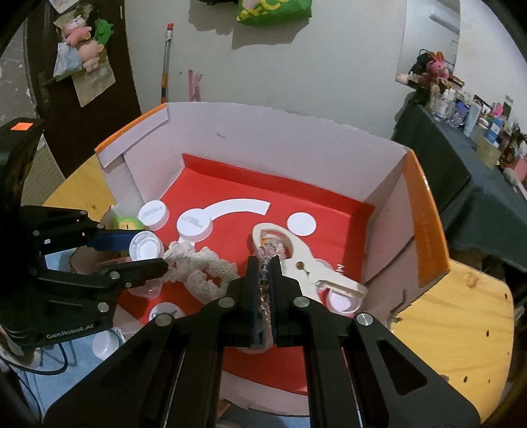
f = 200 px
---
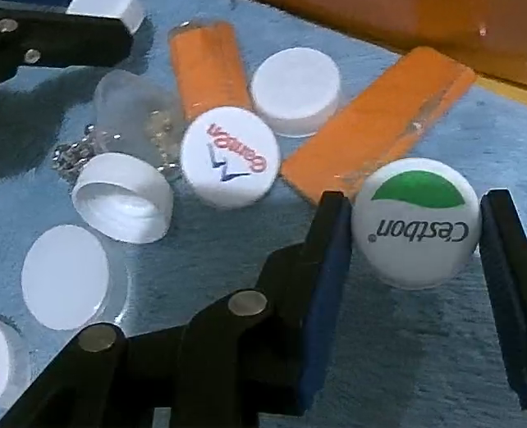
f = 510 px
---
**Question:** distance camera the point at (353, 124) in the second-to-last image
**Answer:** 90.3 cm.

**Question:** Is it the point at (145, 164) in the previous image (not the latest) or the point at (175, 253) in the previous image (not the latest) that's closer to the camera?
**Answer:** The point at (175, 253) in the previous image (not the latest).

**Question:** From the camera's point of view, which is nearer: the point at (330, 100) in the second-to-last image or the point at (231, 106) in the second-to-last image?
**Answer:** The point at (231, 106) in the second-to-last image.

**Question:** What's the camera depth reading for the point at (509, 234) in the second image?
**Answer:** 9.4 cm.

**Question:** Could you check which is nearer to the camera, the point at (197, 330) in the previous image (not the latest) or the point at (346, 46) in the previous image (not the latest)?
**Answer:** The point at (197, 330) in the previous image (not the latest).

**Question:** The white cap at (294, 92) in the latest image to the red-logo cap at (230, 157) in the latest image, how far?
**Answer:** 3.3 cm.

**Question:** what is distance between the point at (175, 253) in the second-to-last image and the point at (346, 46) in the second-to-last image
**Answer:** 101.4 cm.

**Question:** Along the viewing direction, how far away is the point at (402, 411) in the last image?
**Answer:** 13.0 cm.

